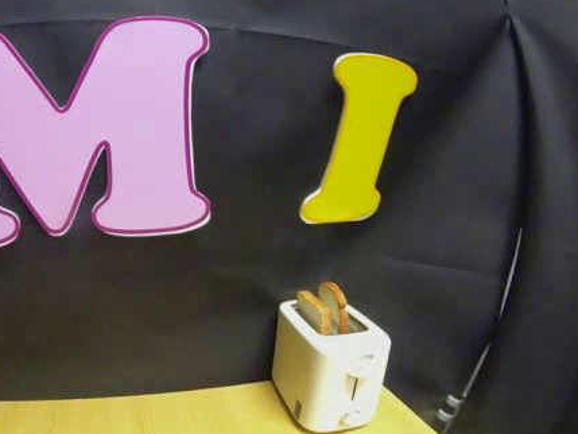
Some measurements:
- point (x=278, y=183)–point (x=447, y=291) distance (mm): 434
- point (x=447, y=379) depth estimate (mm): 845
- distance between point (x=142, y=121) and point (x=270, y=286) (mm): 351
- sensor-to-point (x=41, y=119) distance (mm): 416
